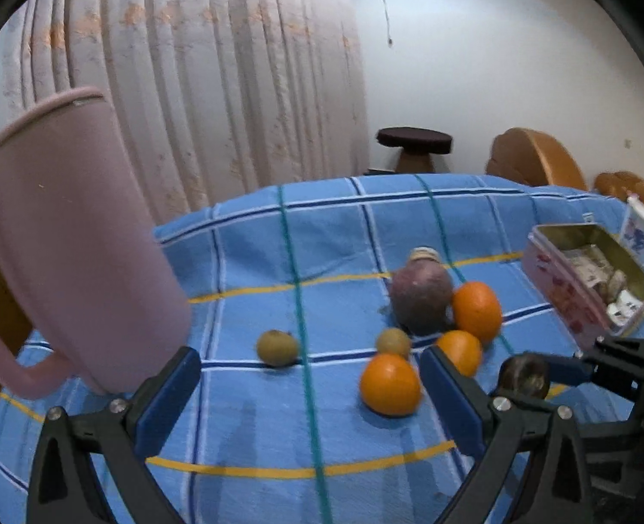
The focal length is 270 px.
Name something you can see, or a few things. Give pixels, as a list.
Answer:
- tall pink pitcher (72, 246)
- open pink tin (592, 275)

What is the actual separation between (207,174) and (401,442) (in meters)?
1.081

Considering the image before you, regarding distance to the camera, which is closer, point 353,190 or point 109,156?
point 109,156

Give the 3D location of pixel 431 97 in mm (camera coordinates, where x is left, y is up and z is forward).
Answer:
(-984, 1466, 1861)

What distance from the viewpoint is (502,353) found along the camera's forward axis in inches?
6.19

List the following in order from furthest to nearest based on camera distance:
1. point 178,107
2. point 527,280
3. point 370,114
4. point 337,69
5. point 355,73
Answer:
point 370,114, point 355,73, point 337,69, point 178,107, point 527,280

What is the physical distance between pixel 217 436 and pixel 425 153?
6.777 feet

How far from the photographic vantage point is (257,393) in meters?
0.153

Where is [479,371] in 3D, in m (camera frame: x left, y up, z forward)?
(-0.113, -0.075, 0.150)

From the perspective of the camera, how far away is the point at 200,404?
145 millimetres

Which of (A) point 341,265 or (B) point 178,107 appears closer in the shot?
(A) point 341,265

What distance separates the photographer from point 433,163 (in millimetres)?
2232

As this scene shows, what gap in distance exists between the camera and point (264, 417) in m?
0.139

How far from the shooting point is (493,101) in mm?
1612

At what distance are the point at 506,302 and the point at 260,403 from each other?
0.223 meters

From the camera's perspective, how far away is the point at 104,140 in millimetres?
110

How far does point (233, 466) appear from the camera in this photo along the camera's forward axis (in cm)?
11.1

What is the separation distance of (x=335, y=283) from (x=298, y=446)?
14.2 centimetres
